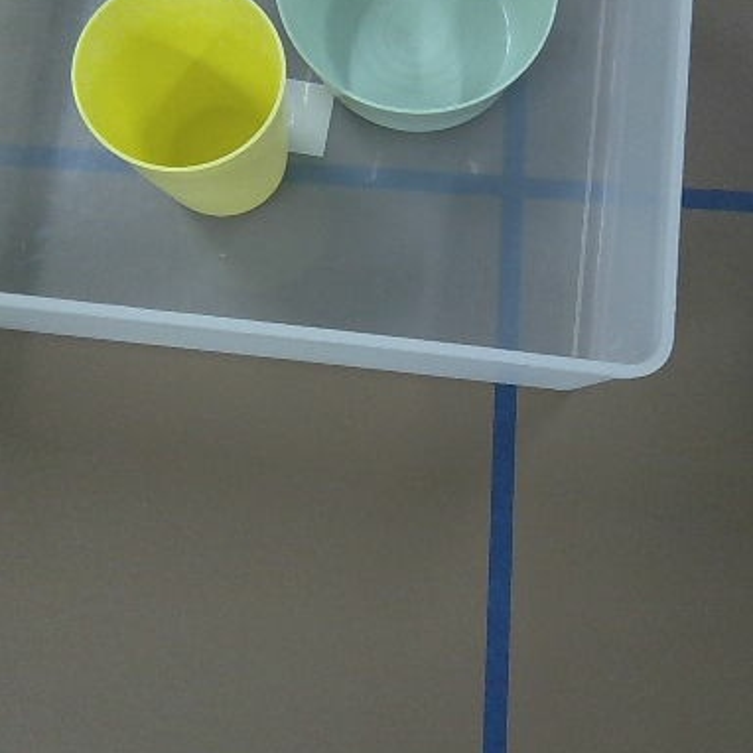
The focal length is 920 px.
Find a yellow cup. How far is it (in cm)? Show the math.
Position in the image: (180, 68)
Edge pixels: (75, 95), (282, 95)
Span in the image = 282 - 75 = 207 px
Real span: about 8.2 cm
Distance from the camera = focal length * real span / span in the image = 920 * 8.2 / 207 = 36.4 cm
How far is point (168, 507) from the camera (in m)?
0.386
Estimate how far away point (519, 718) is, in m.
0.383
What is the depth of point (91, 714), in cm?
37.2
